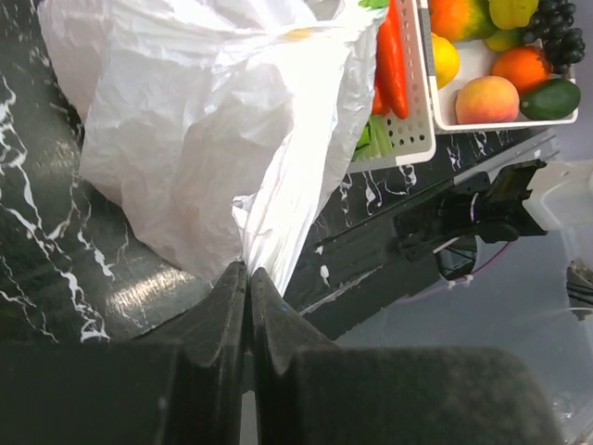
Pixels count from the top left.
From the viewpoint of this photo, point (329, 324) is 512 mm away.
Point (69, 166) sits 366 mm from the camera.
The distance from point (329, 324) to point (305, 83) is 395 mm.
